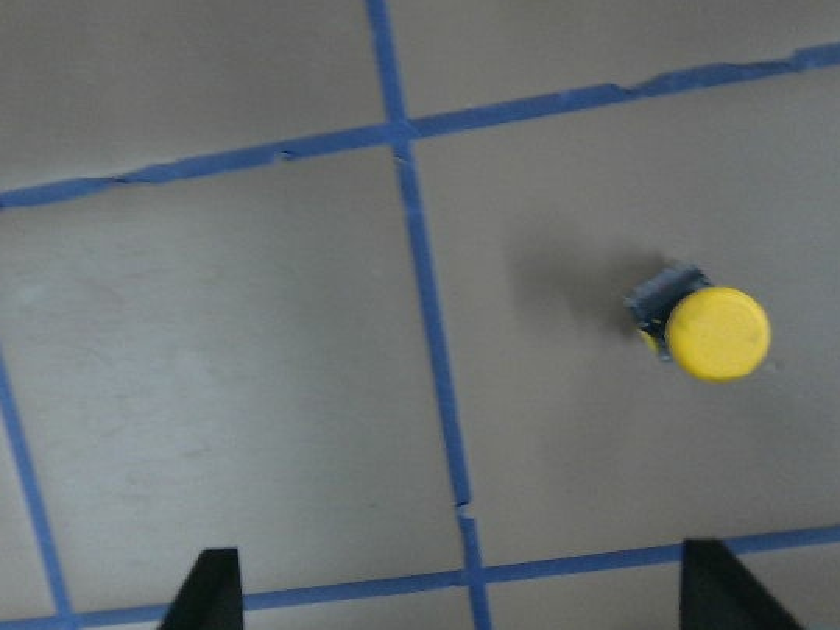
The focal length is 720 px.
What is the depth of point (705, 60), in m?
0.34
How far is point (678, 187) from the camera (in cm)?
34.9
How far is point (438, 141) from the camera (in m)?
0.35
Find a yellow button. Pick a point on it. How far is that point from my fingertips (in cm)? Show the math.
Where the fingertips would meet: pixel (455, 559), depth ≈ 16.0 cm
Yellow button: pixel (719, 328), depth ≈ 28.8 cm
Forward = object depth - fingertip depth = 28.8 - 16.0 = 12.8 cm
Right of the fingertips ≈ 11.4 cm
Down from the fingertips ≈ -4.6 cm
Total distance = √(forward² + right² + down²) = √(12.8² + 11.4² + (-4.6)²) = 17.7 cm
